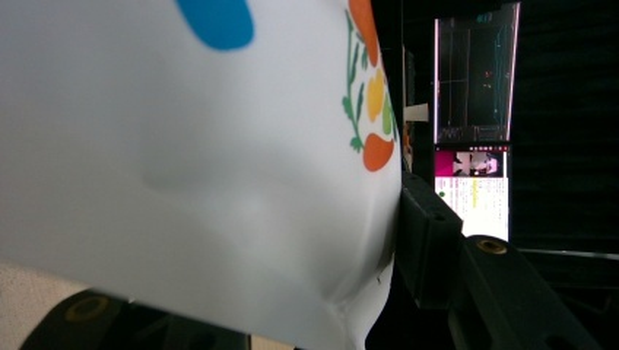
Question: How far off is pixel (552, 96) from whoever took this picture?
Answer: Approximately 230.5 centimeters.

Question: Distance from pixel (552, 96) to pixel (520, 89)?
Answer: Approximately 22.5 centimeters.

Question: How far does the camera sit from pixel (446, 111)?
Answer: Approximately 236.0 centimeters.

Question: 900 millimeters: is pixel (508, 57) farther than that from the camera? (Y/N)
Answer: Y.

